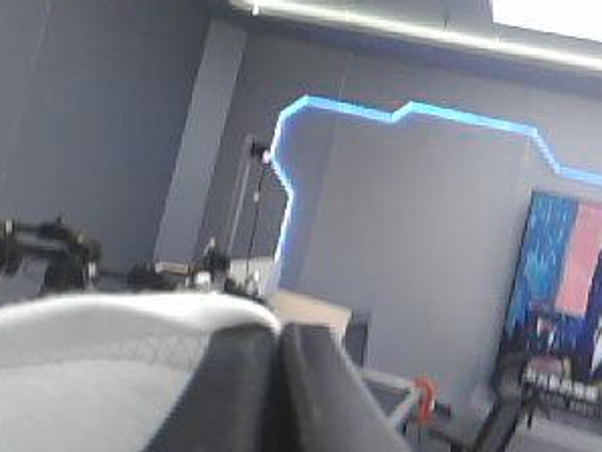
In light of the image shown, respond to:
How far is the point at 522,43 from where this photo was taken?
4.35m

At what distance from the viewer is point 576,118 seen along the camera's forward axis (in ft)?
16.59

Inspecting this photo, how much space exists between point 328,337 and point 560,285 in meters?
5.26

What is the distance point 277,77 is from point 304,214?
29.34 inches

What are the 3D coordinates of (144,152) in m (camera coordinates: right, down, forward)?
(-0.773, -0.363, 4.883)

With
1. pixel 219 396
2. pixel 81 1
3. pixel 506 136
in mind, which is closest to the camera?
pixel 219 396

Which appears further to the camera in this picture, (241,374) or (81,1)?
(81,1)

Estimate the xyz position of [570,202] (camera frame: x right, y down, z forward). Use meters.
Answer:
(1.375, -0.124, 5.182)

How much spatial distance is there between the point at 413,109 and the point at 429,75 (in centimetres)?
19.8

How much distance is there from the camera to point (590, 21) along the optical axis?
3.65 meters

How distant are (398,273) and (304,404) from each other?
518.9cm

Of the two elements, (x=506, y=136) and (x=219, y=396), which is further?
(x=506, y=136)

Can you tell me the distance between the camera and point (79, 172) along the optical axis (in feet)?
14.41

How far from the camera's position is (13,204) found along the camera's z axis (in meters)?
4.00

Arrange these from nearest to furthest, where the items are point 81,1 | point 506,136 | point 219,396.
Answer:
point 219,396, point 81,1, point 506,136

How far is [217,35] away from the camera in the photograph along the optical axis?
206.10 inches

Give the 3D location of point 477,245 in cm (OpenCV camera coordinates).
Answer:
(90.5, 9.4, 520.0)

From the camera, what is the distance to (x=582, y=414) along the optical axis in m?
5.16

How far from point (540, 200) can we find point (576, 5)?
5.970ft

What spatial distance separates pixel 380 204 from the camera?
5.26 m

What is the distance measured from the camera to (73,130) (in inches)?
166.16
